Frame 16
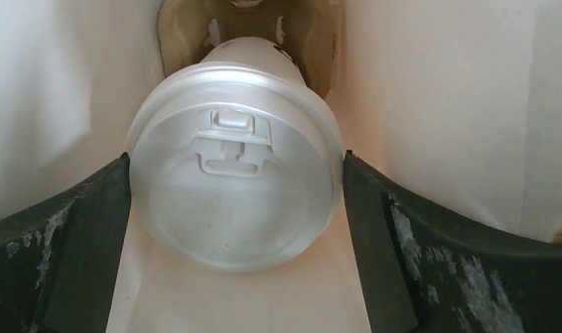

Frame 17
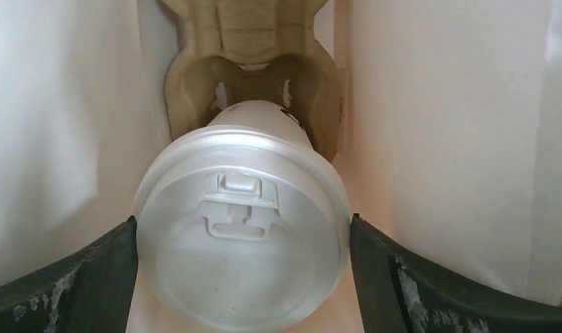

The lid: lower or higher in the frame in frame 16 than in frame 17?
higher
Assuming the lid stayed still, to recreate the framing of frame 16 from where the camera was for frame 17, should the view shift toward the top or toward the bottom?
toward the bottom
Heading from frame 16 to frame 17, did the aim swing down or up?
up
